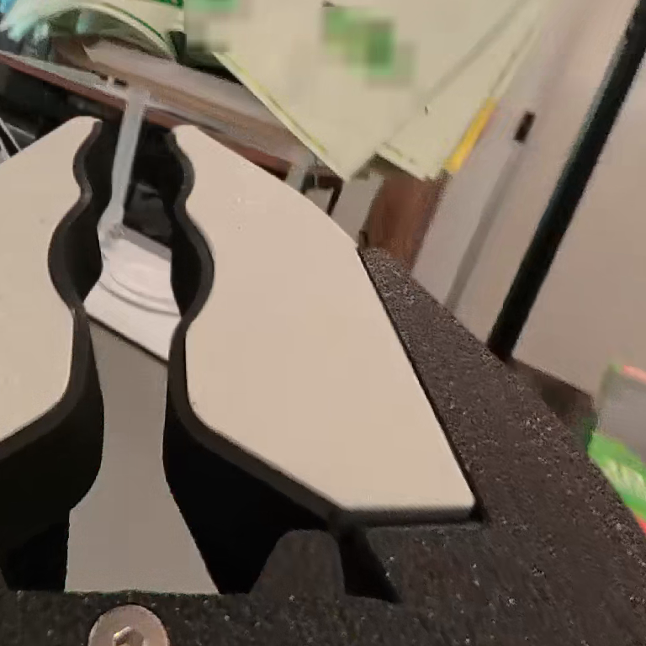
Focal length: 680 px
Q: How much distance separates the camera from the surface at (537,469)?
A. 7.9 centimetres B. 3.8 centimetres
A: A.
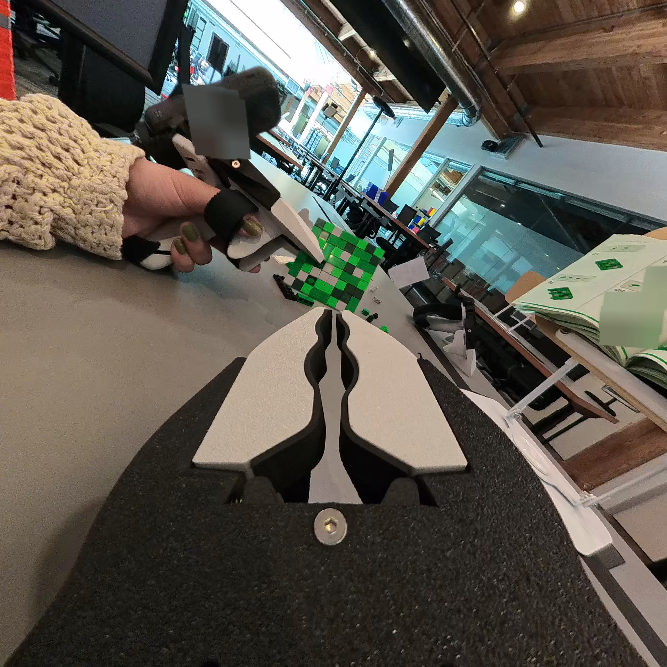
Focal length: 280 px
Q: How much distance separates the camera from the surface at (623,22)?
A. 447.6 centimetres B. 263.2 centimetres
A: B.
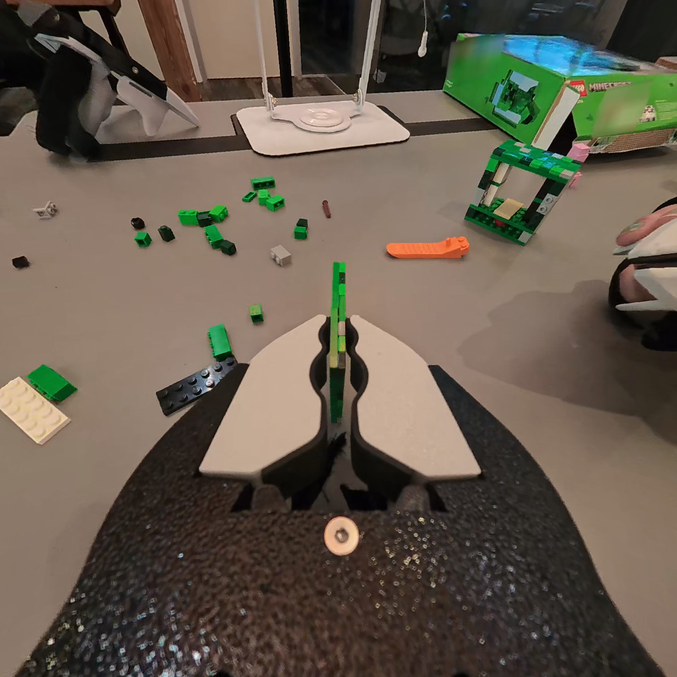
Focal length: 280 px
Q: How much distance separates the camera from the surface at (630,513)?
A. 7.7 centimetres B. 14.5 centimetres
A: B.
